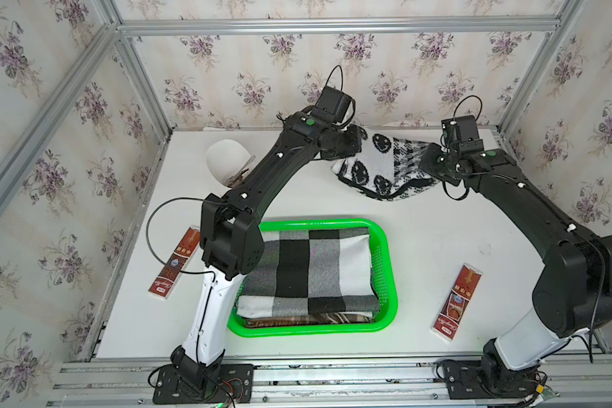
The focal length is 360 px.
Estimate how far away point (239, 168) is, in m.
0.988
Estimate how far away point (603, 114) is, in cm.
86.3
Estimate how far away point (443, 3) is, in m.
0.954
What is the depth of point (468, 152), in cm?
68.2
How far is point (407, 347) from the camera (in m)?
0.808
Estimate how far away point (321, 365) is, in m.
0.778
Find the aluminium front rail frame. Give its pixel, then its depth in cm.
(603, 395), 74.4 cm
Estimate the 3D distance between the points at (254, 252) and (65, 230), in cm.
51.3
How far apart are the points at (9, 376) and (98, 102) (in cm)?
61.1
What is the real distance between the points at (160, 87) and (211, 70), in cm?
18.4
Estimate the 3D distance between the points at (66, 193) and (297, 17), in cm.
71.3
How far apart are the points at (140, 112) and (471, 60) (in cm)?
104.0
